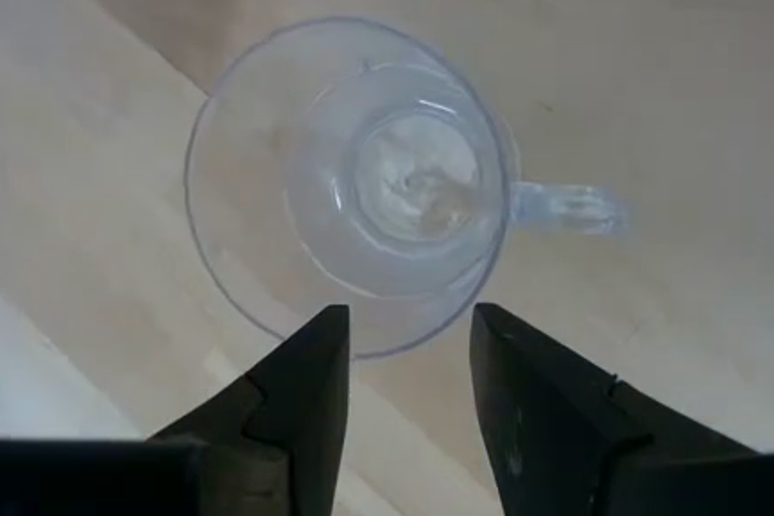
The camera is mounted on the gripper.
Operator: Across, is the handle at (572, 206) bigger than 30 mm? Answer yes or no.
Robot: no
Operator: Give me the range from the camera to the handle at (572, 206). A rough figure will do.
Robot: roughly 18 cm
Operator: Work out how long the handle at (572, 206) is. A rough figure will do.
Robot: roughly 3 cm
